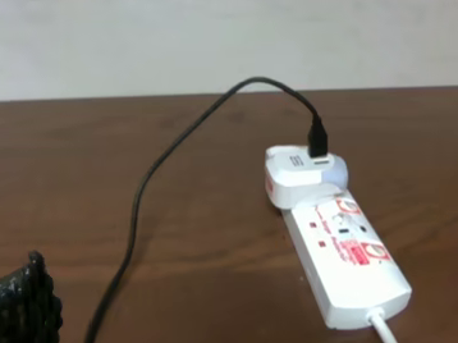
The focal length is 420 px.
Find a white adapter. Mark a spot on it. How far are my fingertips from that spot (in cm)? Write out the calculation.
Where the fingertips would meet: pixel (249, 299), depth: about 9.5 cm
White adapter: pixel (361, 288), depth: about 28.3 cm
Forward = object depth - fingertip depth = 28.3 - 9.5 = 18.8 cm
Right of the fingertips: about 7.6 cm
Down from the fingertips: about 6.2 cm
Straight-line distance = sqrt(forward^2 + right^2 + down^2) = sqrt(18.8^2 + 7.6^2 + 6.2^2) = 21.2 cm
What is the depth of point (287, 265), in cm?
32.9
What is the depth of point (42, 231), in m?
0.35
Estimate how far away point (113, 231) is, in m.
0.36
